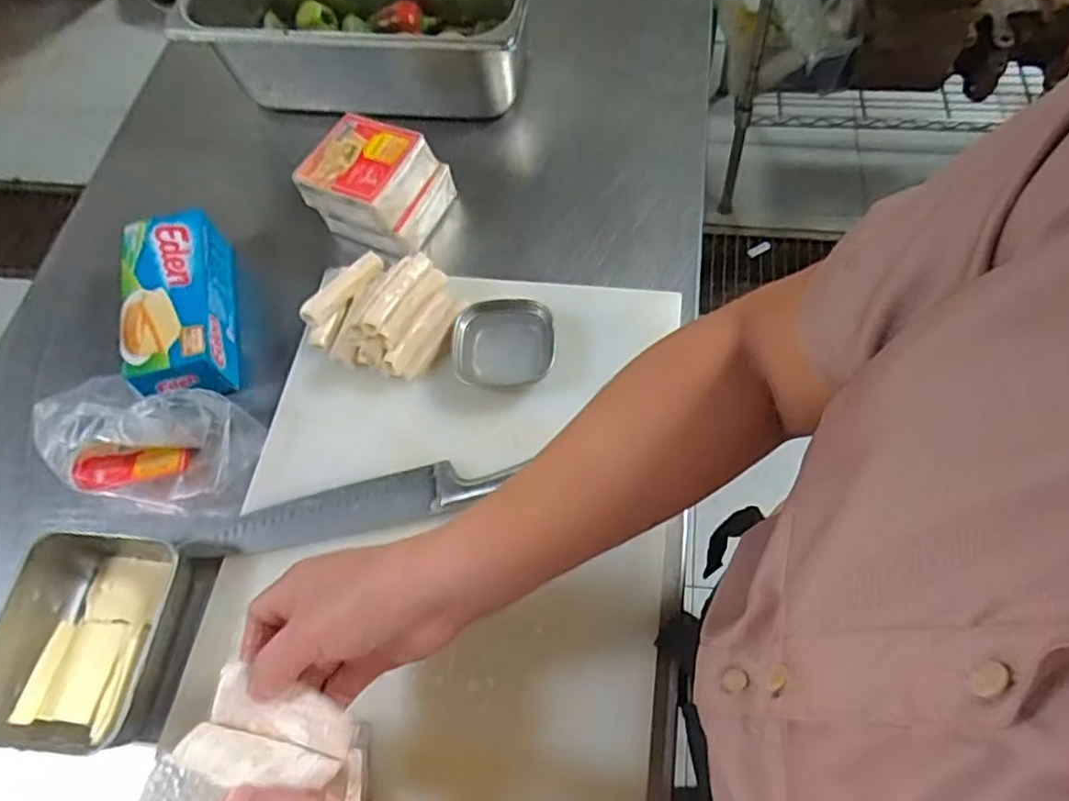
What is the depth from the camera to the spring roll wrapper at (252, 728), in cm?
33.1
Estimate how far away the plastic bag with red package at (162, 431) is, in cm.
50.0
